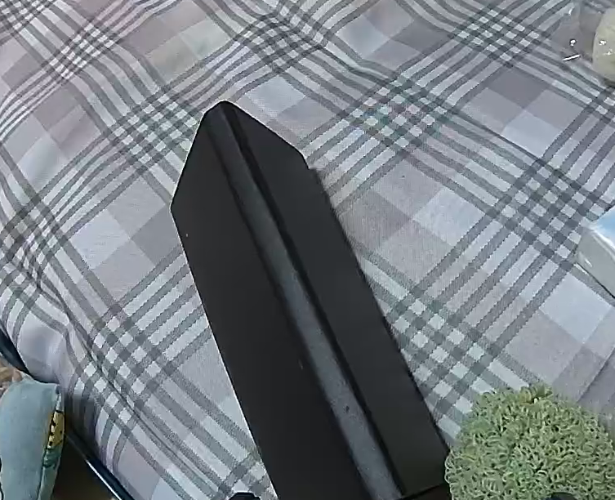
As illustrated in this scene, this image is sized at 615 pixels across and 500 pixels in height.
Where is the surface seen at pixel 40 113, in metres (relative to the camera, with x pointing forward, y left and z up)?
(0.333, 0.159, 0.085)

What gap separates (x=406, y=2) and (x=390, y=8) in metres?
0.012

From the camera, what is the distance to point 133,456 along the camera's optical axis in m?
0.260

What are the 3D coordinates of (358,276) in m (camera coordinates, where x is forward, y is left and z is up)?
(0.255, -0.021, -0.011)

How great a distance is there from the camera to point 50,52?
366 mm

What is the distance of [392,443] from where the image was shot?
179mm

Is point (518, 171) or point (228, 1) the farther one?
point (228, 1)

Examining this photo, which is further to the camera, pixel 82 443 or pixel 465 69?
pixel 465 69

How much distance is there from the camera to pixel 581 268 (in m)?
0.251

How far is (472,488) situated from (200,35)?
29.5 centimetres

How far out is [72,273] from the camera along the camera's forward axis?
0.288 metres

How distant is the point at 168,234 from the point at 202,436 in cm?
9.9

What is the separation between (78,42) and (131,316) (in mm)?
203

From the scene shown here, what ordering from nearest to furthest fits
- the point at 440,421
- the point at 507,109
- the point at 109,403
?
the point at 440,421 → the point at 109,403 → the point at 507,109

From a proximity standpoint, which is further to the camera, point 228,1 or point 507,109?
point 228,1

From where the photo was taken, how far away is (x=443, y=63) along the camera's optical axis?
33.1cm

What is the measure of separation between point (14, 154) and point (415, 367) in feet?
0.835

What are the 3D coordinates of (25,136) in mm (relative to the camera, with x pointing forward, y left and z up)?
(327, 165, 71)

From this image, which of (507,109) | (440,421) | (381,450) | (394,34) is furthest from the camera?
(394,34)

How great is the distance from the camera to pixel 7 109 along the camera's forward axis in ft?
1.143

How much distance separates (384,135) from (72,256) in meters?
0.166

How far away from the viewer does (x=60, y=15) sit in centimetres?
37.9

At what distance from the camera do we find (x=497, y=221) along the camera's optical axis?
26.9 centimetres
